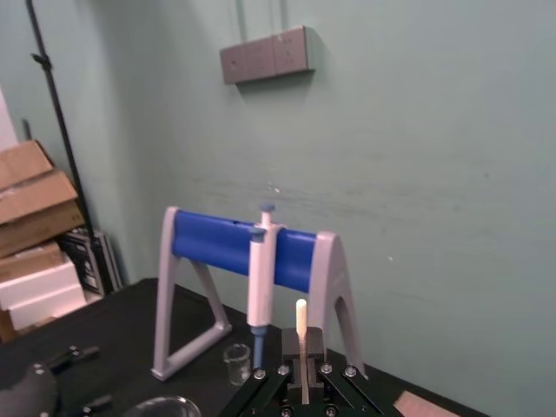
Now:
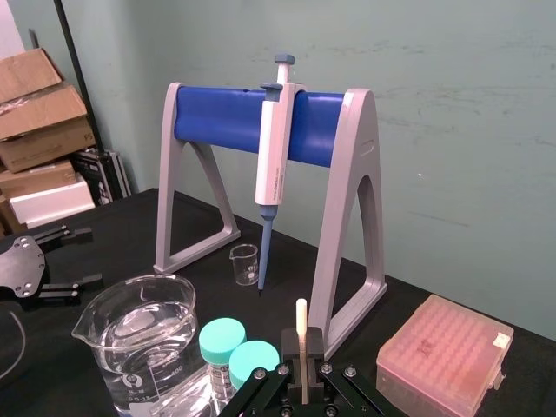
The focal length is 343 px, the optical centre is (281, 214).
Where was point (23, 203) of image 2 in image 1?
[8, 290]
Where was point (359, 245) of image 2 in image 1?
hidden
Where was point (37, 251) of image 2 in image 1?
[51, 377]
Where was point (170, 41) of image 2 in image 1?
[159, 137]
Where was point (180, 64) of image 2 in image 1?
[168, 157]
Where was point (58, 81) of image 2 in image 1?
[50, 168]
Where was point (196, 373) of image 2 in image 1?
out of view
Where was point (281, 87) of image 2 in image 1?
[264, 231]
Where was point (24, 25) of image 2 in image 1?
[18, 116]
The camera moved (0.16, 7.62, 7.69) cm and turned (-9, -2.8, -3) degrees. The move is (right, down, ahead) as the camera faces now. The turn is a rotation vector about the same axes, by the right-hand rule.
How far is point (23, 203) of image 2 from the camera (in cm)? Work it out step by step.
Same point in image 1: (8, 290)
Lens distortion: small
Corrected for the turn = (8, 290) rotated by (9, 2.8, 3) degrees = (37, 220)
Parallax in y = 220 - 203 = 17 px
Pixels from centre = 220 - 214 = 6 px
Depth = (focal length * move down - pixels from centre * move ahead) / parallax = (343 * 7.62 - 6 * 7.69) / 17 = (2613.66 - 46.14) / 17 = 2567.52 / 17 = 151.0 cm
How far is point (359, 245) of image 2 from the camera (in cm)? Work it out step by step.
Same point in image 1: hidden, so can't triangulate
Depth ≈ 87.3 cm
